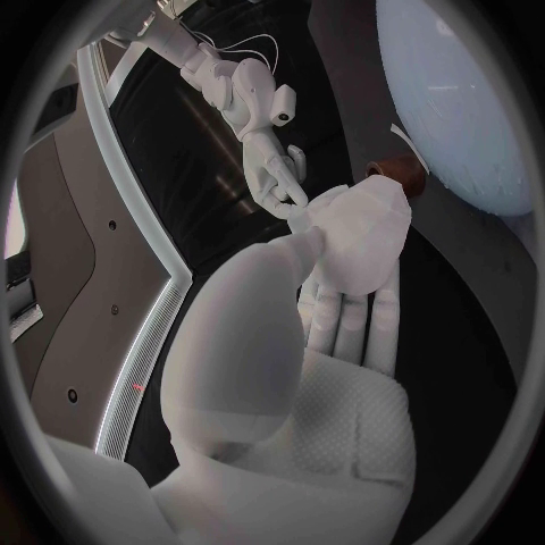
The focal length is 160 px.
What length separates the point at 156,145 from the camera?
0.889m

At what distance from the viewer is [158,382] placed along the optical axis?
74.2cm

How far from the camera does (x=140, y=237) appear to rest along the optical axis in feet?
3.353

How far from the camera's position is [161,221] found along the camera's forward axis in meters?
1.199

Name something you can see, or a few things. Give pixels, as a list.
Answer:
- mask (359, 233)

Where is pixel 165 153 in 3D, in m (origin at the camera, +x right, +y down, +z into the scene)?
(-0.888, -0.775, 0.923)

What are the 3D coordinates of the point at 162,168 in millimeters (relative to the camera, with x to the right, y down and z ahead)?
(-936, -701, 981)

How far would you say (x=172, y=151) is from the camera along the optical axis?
0.916m

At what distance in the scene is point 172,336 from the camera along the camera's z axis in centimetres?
96.5

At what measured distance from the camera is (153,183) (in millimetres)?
1039

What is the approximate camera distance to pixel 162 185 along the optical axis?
1048mm
